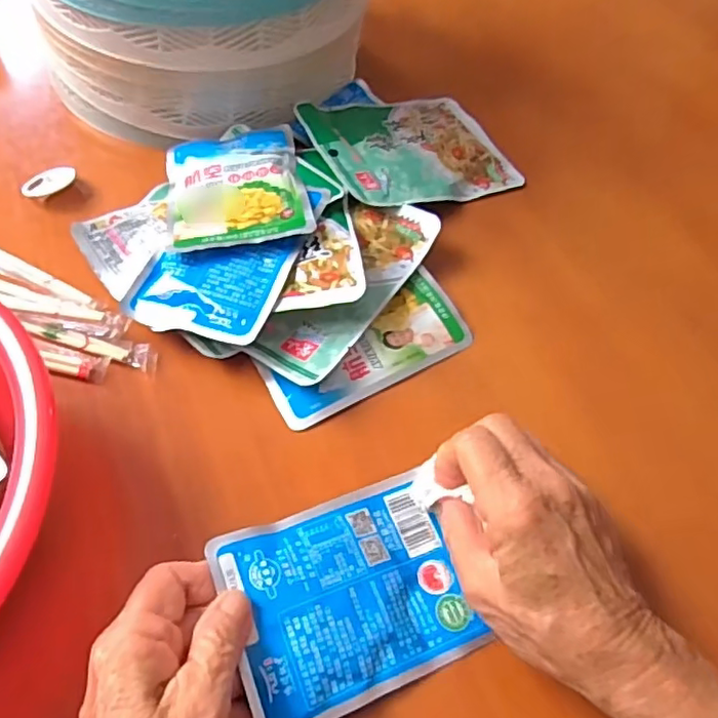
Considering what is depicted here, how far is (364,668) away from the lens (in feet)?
0.927

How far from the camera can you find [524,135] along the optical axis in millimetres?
510

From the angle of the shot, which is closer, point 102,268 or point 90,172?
point 102,268

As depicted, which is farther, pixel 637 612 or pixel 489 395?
pixel 489 395

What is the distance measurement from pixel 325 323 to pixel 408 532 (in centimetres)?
12.6

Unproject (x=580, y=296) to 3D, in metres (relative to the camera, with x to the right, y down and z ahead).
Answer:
(0.144, -0.041, 0.416)

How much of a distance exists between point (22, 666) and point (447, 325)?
280mm

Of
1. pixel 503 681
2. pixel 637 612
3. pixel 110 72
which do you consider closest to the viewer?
pixel 637 612

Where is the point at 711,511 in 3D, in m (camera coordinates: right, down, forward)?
(0.190, 0.082, 0.353)

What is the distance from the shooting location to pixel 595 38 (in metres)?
0.606

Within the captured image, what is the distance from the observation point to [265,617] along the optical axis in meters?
0.279

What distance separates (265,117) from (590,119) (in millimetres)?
280

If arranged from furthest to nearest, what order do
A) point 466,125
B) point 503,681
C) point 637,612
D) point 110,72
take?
point 466,125
point 110,72
point 503,681
point 637,612

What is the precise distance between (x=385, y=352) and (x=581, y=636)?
0.591 feet

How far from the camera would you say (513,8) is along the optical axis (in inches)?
24.01

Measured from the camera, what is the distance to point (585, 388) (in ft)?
1.244

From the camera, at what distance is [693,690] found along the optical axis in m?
0.245

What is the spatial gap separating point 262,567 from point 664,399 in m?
0.254

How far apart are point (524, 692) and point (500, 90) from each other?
17.96 inches

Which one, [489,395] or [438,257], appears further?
[438,257]

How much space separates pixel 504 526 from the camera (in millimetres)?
262

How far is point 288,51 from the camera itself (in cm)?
41.9

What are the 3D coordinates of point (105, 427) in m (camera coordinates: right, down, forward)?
(-0.136, 0.036, 0.333)
